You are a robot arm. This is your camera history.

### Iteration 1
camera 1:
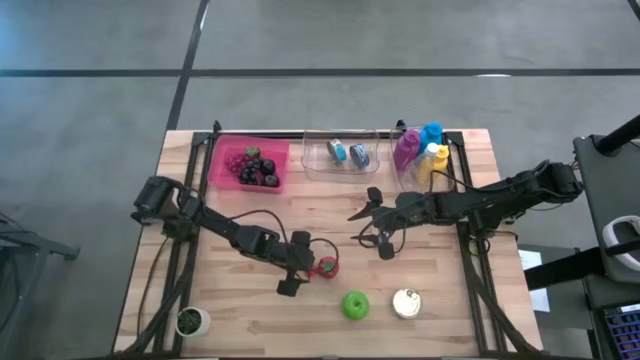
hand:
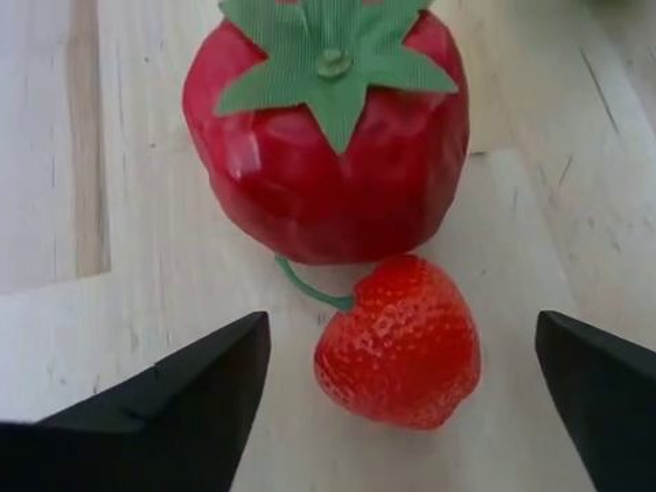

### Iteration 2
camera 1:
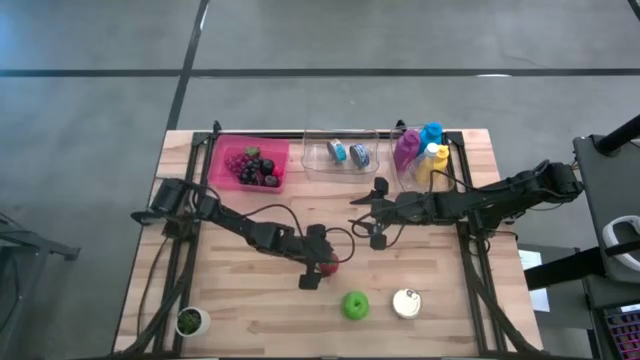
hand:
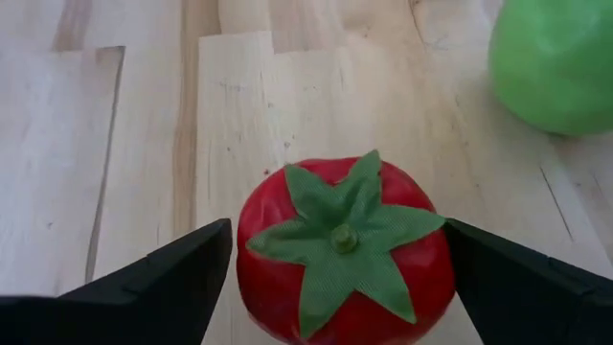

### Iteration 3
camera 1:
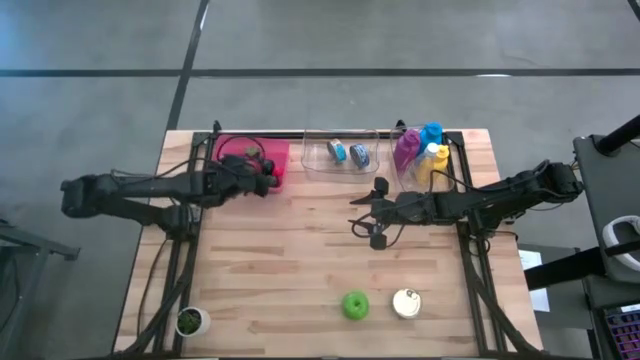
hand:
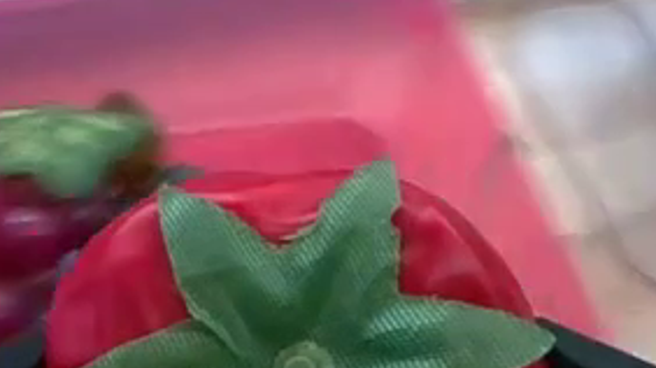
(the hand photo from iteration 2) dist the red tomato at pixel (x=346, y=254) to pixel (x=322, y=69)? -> 12.7 cm.
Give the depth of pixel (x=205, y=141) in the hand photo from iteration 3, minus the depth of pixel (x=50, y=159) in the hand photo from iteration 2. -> 13.7 cm.
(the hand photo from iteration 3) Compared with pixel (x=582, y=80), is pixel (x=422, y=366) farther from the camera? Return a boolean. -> False
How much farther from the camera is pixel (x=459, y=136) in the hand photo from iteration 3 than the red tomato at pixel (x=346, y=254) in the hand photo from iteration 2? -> 17.7 cm.
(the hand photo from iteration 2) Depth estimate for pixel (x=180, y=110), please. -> 16.4 cm.
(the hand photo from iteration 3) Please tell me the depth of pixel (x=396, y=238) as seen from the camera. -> 8.3 cm.
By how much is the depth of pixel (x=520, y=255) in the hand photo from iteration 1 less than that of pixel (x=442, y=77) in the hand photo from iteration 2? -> 4.4 cm.
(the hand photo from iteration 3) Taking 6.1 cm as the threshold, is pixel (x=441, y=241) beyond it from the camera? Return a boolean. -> True
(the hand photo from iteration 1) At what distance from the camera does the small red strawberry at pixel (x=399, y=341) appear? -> 9.2 cm.
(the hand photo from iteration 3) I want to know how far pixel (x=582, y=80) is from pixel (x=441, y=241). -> 28.2 cm.
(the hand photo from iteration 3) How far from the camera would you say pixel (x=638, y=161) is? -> 32.4 cm.
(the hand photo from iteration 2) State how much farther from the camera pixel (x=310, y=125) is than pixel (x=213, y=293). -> 7.0 cm.
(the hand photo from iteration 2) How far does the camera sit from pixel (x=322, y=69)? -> 17.5 cm.
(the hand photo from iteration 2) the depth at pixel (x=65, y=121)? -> 16.2 cm.
